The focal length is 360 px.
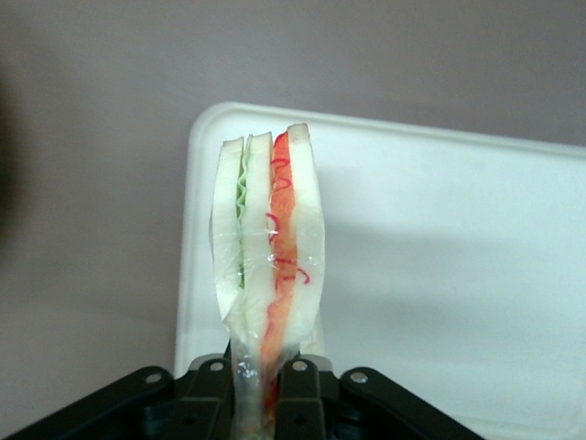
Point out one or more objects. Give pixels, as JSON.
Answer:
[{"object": "clear-wrapped triangular sandwich", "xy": [267, 237]}]

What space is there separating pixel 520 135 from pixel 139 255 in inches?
13.15

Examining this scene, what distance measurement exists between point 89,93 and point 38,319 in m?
0.207

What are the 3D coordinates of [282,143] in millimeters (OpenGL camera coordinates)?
(-6, 36, -157)

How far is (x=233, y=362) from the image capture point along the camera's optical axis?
121 mm

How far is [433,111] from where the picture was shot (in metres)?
0.283

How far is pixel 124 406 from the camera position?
0.318 feet

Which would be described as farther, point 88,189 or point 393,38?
point 88,189

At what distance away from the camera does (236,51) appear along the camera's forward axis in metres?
0.279

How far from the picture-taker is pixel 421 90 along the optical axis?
28.1 centimetres

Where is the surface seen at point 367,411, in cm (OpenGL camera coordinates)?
(2.0, -5.3, -10.0)

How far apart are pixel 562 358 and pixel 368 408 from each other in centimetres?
31.6

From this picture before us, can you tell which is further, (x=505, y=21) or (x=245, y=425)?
(x=505, y=21)

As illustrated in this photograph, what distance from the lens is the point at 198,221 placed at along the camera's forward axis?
0.302 m

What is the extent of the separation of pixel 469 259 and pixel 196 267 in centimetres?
23.5

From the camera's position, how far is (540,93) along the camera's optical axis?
0.279 metres

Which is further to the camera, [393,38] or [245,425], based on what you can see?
[393,38]

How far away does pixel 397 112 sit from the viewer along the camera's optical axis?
0.932 feet
